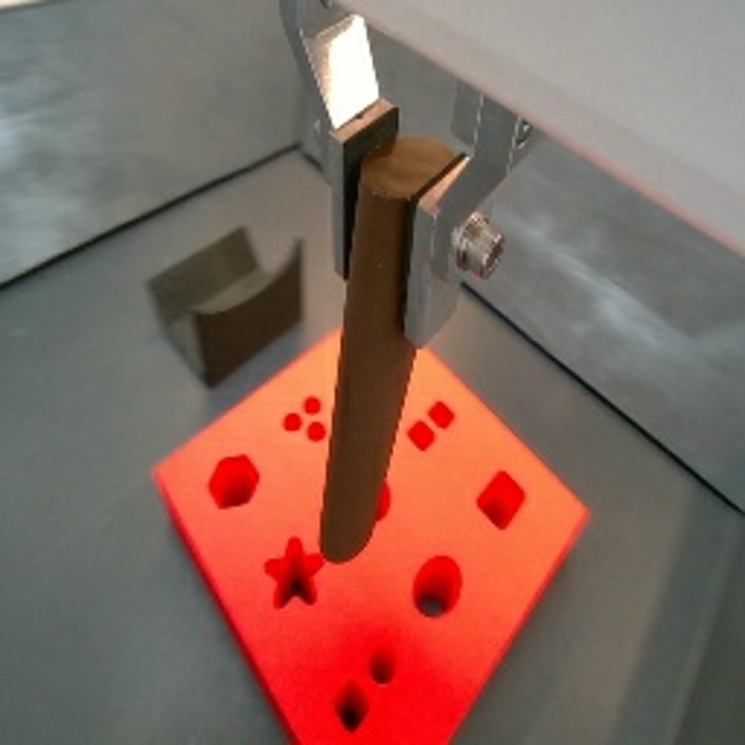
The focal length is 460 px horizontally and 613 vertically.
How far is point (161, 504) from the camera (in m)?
0.37
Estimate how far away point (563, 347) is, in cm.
48.2
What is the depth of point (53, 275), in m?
0.50
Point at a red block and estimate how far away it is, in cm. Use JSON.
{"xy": [397, 641], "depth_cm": 27.8}
